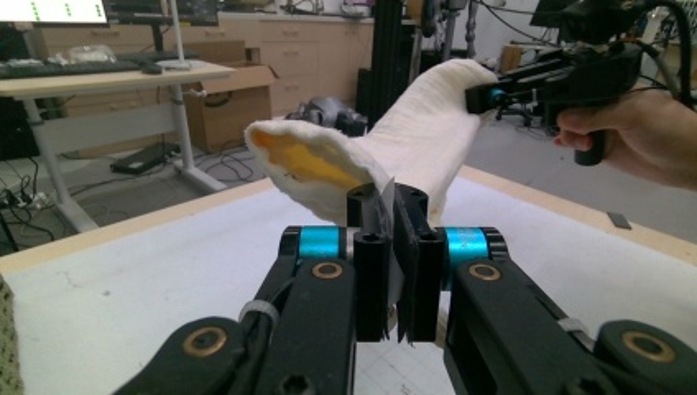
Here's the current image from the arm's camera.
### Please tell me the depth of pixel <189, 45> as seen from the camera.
89.1 inches

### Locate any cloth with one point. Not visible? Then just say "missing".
<411, 139>

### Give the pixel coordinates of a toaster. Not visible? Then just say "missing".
missing

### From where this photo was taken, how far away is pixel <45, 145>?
58.9 inches

